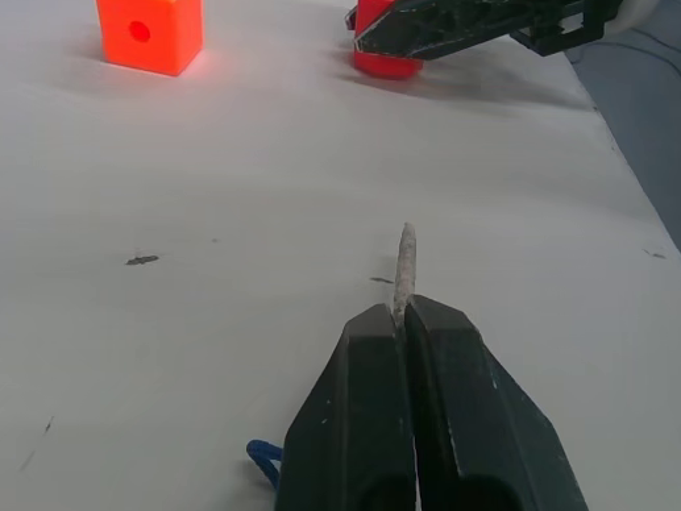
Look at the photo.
How much farther from the viewer is the point at (445, 192) than the point at (15, 501)? Reply in plain English.
Answer: The point at (445, 192) is 8.3 cm farther back.
What is the distance between the camera and the point at (457, 80)? Reply in plain English.
Answer: About 23.5 cm.
Depth reading at the point at (436, 134)? Reply in plain English.
Answer: Approximately 19.9 cm.
The point at (441, 15) is how far from the camera? Reply in plain English.
Answer: I'd say 19.7 cm.
Depth estimate for the point at (408, 195), please. Reply in plain English.
Answer: Depth: 16.9 cm.
